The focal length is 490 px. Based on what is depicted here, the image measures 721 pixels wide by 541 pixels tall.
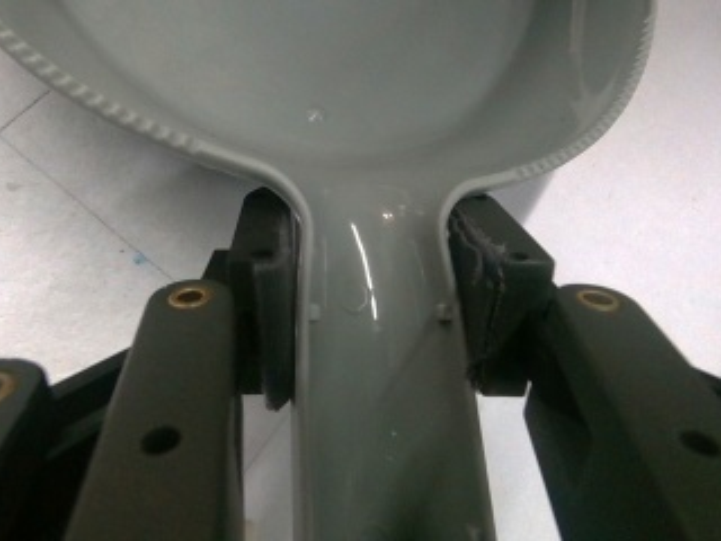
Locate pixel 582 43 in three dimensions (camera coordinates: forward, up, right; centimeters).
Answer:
(12.9, 5.9, 5.7)

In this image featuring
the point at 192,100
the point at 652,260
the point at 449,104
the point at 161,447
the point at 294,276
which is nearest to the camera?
the point at 161,447

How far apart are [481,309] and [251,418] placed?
0.06m

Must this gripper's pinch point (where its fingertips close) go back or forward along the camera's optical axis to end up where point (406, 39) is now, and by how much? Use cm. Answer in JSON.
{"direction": "forward", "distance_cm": 2.9}

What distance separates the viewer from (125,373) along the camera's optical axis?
60 millimetres

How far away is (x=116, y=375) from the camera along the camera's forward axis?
71mm

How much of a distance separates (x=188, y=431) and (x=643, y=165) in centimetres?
17.0

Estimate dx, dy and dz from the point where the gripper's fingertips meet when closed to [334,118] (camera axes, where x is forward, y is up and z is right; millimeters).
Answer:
(17, 34, -5)

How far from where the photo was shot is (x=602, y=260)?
6.11 inches

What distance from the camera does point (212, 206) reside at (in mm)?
120

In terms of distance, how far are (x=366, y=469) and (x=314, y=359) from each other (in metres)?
0.02

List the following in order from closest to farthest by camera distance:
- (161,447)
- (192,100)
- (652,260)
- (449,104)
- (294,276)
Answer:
(161,447) < (294,276) < (192,100) < (449,104) < (652,260)

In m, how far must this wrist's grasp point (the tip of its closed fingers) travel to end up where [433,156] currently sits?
0.03

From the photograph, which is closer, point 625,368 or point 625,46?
point 625,368

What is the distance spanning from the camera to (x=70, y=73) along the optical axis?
0.08 m

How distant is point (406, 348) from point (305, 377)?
0.02 meters

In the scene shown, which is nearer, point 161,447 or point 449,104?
point 161,447

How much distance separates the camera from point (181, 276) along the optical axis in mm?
115

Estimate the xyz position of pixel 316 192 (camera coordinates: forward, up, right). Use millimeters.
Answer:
(96, 15, -9)

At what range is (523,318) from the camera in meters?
0.08

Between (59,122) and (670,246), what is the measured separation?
0.18 m

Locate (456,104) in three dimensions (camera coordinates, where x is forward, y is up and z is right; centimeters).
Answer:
(13.6, 4.5, 2.6)

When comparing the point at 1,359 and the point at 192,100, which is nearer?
the point at 1,359

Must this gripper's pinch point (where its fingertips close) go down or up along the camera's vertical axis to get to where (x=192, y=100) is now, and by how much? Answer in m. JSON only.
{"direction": "up", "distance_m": 0.035}

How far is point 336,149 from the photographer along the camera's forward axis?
0.397ft

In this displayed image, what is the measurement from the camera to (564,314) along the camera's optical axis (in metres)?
0.08
